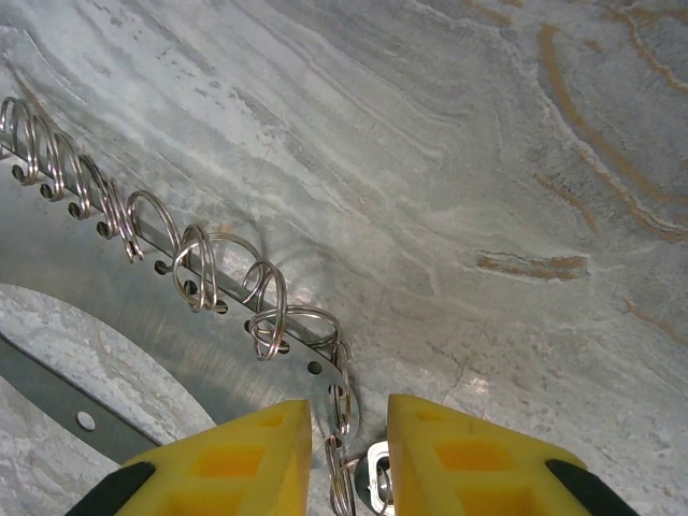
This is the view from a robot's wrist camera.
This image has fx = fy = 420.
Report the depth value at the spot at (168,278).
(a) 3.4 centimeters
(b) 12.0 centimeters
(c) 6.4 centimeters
(b) 12.0 centimeters

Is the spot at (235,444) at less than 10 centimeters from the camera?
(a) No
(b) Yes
(b) Yes

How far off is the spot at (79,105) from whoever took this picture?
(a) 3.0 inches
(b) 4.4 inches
(b) 4.4 inches

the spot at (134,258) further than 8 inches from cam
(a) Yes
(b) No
(b) No

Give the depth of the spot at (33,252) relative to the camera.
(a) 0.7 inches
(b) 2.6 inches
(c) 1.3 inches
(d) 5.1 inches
(d) 5.1 inches

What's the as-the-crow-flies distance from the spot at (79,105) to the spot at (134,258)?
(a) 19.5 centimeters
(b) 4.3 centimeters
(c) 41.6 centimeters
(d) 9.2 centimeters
(b) 4.3 centimeters

